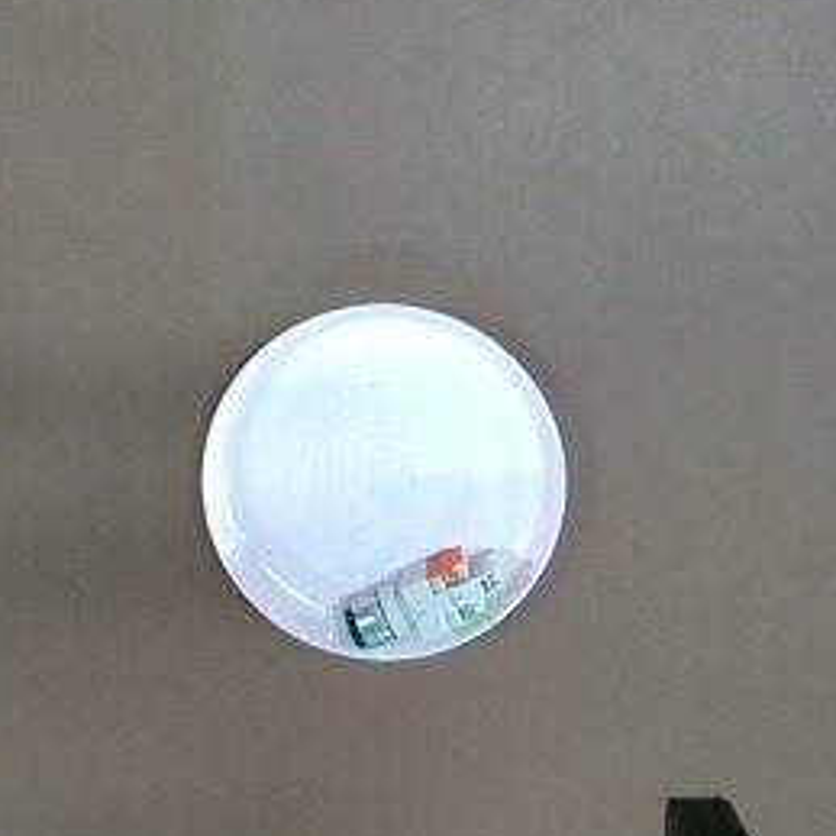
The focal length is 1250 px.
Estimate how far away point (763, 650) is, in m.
0.65
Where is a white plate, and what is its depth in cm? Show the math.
Position in the image: (379, 437)
Edge pixels: (204, 482), (563, 482)
Span in the image = 563 − 204 = 359 px
True span ≈ 18.2 cm
Depth = focal length × true span / span in the image = 1250 × 18.2 / 359 = 63.4 cm
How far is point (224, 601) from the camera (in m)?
0.66
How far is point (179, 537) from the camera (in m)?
0.66
